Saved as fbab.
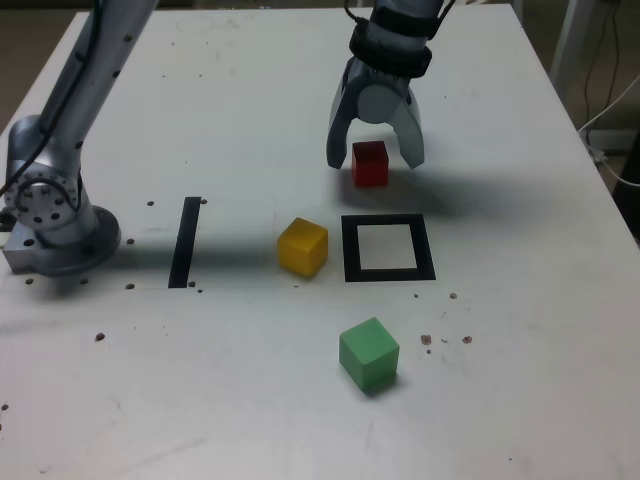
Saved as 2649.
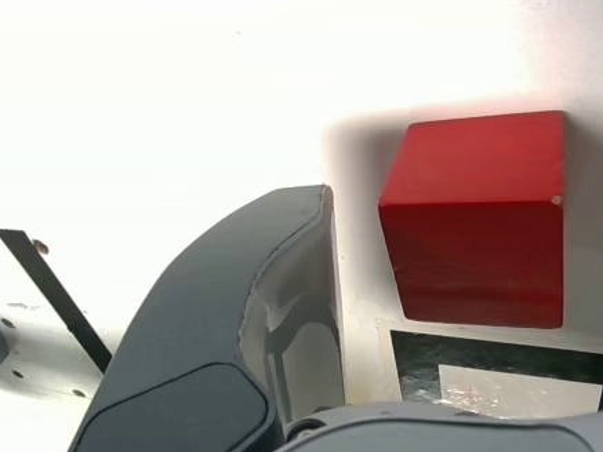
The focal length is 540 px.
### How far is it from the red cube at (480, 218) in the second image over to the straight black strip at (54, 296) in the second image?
Around 24.9 centimetres.

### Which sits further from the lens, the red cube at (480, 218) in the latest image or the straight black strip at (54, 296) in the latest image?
The straight black strip.

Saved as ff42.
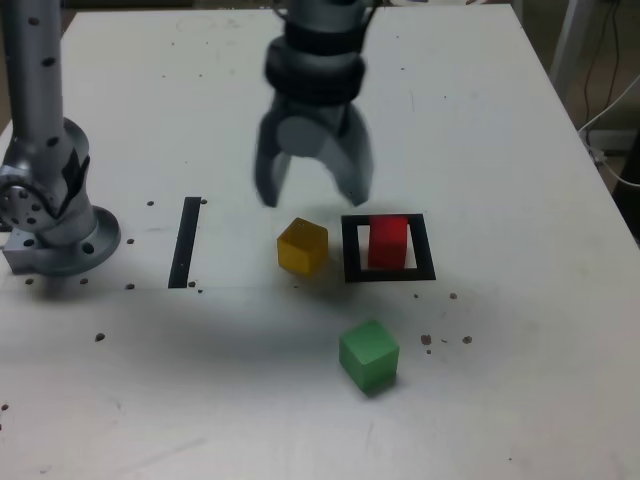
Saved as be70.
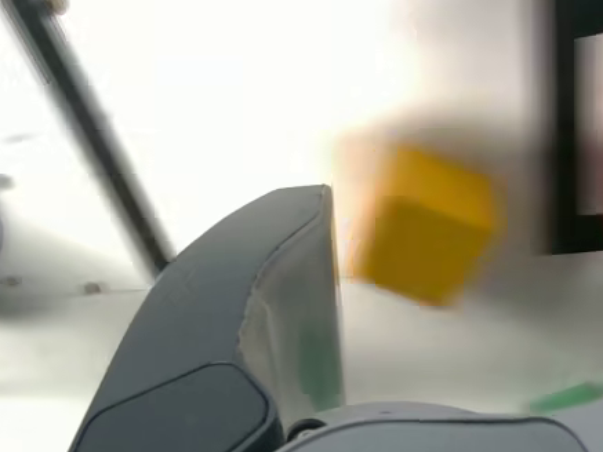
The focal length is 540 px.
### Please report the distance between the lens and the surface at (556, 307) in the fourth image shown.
Around 23.4 centimetres.

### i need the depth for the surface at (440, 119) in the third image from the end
Around 14.8 centimetres.

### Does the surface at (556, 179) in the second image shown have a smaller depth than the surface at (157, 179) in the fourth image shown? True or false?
True.

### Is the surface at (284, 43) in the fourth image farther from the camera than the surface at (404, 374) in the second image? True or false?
False.

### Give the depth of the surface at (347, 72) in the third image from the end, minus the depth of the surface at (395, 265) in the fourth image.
-3.8 centimetres.

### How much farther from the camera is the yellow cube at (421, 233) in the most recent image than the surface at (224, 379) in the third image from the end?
10.6 centimetres.

